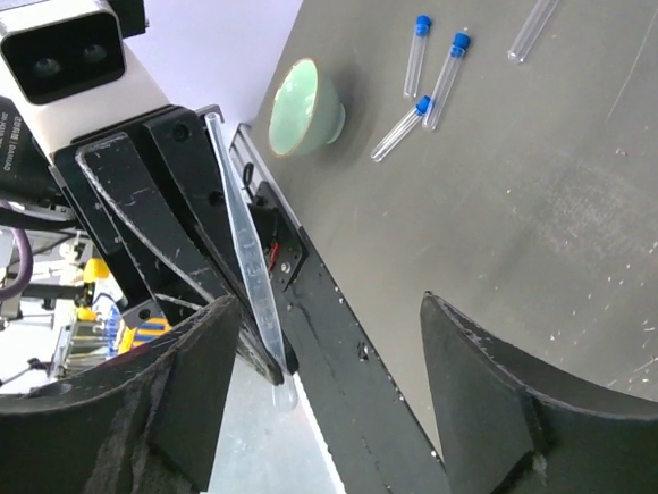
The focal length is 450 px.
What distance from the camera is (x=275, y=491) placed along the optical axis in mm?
524

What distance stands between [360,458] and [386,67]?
0.403m

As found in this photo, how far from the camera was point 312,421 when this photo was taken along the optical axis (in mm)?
487

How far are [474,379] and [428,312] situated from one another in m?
0.047

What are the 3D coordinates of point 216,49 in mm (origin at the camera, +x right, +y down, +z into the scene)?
(-188, -329, 738)

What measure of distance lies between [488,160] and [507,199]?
40 mm

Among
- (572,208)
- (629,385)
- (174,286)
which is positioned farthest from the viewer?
(572,208)

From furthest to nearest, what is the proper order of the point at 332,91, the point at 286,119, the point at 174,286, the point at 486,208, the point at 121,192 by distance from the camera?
the point at 286,119 → the point at 332,91 → the point at 486,208 → the point at 174,286 → the point at 121,192

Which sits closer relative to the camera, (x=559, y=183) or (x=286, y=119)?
(x=559, y=183)

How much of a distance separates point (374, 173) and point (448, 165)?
0.103 meters

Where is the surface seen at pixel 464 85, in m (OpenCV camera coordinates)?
(0.119, -0.142, 0.385)

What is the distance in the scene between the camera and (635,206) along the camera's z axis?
25.4 centimetres

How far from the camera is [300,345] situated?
0.534 metres

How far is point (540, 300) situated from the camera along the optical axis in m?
0.295

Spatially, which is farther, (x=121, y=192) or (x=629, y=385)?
(x=629, y=385)

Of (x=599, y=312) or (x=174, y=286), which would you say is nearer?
(x=174, y=286)

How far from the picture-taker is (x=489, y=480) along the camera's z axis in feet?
0.272

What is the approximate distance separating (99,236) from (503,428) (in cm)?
18.3

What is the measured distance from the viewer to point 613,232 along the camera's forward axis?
26.3cm

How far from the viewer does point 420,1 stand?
1.496ft

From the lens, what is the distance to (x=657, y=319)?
0.775 ft

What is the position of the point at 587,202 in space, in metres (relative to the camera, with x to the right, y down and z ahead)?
(0.166, -0.029, 0.280)

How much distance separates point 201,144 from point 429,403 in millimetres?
275
